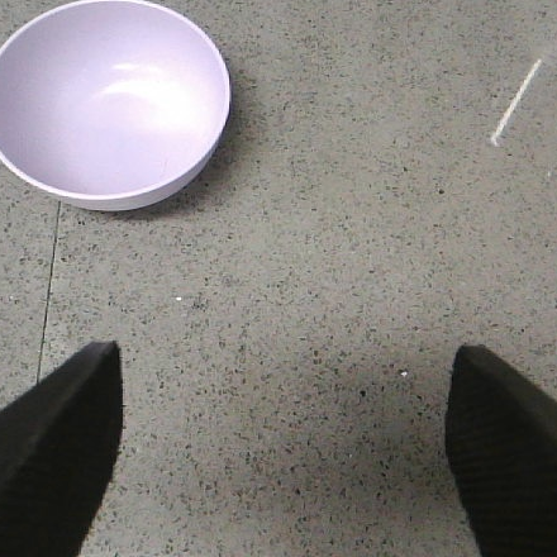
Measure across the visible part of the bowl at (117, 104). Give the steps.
True size ~ 13.5 cm
Edges: (1, 47), (212, 152)
Size in pixels = sqrt((212 - 1)**2 + (152 - 47)**2) = 236 px
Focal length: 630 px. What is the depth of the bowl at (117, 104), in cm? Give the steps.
Distance from the camera = focal length * true size / size in pixels = 630 * 13.5 / 236 = 36.0 cm
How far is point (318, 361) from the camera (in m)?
0.351
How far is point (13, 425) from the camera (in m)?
0.085
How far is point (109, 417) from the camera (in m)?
0.108
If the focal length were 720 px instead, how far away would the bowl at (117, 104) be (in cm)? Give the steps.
Distance from the camera = focal length * true size / size in pixels = 720 * 13.5 / 236 = 41.2 cm
